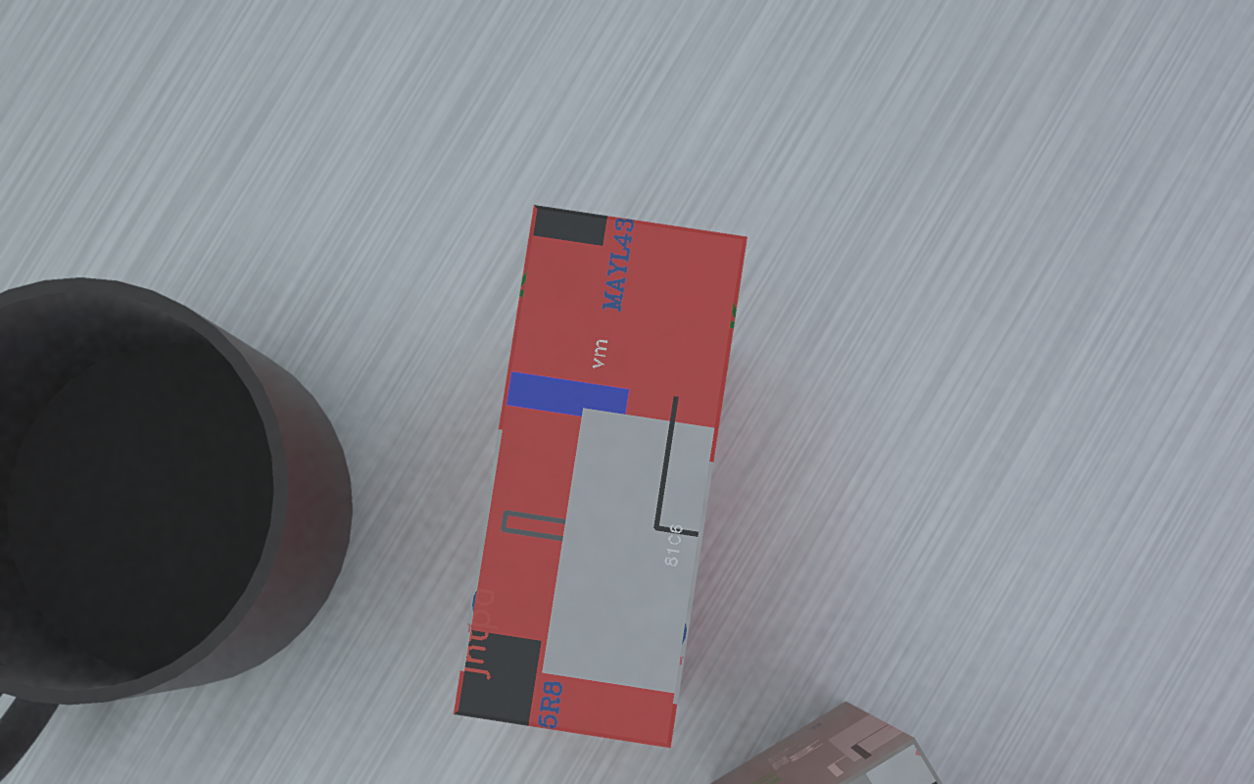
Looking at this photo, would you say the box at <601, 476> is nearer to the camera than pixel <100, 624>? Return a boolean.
true
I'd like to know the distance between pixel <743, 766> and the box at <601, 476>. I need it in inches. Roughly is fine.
7
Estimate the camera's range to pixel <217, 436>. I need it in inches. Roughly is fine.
24
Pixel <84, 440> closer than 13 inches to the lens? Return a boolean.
false
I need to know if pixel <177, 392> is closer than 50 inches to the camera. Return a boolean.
true
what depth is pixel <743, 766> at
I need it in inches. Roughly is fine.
23
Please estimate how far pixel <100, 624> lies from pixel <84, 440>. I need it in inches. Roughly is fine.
2
